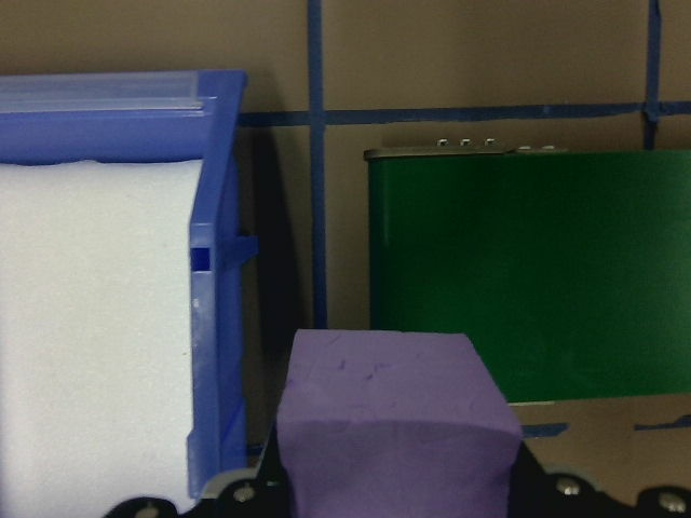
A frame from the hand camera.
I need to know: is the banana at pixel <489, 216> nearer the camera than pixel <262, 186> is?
This photo doesn't show any banana.
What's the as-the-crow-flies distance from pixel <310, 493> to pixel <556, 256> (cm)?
Approximately 22.3 centimetres
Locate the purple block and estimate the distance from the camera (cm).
<393, 422>, 13.2 centimetres
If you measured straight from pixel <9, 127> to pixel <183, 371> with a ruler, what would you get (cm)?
Approximately 18.3 centimetres
